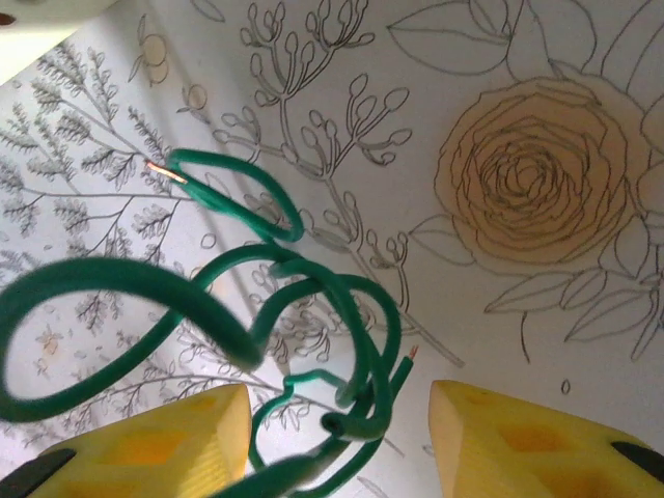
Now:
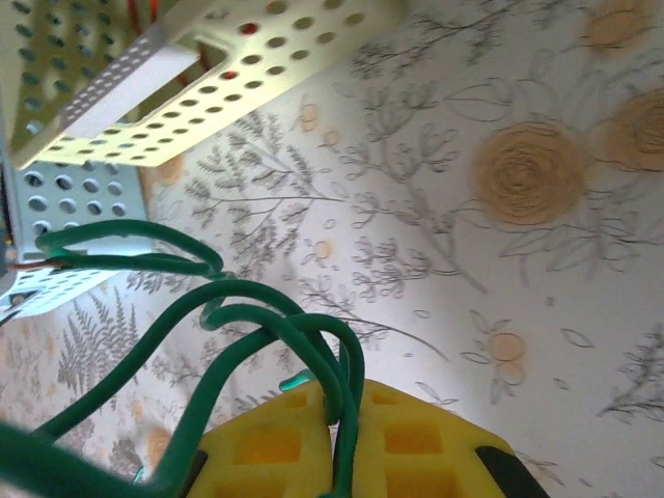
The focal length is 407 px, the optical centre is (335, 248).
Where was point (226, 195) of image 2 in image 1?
[48, 186]
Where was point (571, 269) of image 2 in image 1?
[604, 340]
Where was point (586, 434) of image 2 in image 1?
out of view
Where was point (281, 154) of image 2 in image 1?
[120, 122]
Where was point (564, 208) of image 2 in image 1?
[601, 239]
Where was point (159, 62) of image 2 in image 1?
out of view
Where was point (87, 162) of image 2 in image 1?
out of view
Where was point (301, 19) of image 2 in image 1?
out of view
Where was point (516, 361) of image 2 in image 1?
hidden
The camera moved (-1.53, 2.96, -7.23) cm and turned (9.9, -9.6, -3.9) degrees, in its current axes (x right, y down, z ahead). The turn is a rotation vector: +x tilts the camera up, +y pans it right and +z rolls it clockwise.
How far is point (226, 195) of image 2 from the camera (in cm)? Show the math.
Match in image 1: (48, 186)
Lens distortion: small
With the camera's turn undone = (48, 186) rotated by (-9.9, 9.6, 3.9) degrees = (145, 244)
Disparity in x = 145 - 226 = -81 px
Pixels from centre = 145 - 335 = -190 px
Depth = (focal length · move right - pixels from centre · move ahead) / disparity = (407 · (-1.53) - (-190) · (-7.23)) / (-81) = (-622.71 - 1373.7) / (-81) = -1996.41 / (-81) = 24.6 cm
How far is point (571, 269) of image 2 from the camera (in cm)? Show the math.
Match in image 1: (604, 340)
Lens distortion: small
With the camera's turn undone = (604, 340) rotated by (-9.9, 9.6, 3.9) degrees = (728, 463)
Disparity in y = 463 - 269 = 194 px
Pixels from centre = 463 - 248 = 215 px
Depth = (focal length · move down - pixels from centre · move ahead) / disparity = (407 · 2.96 - 215 · (-7.23)) / 194 = (1204.72 - (-1554.45)) / 194 = 2759.17 / 194 = 14.2 cm
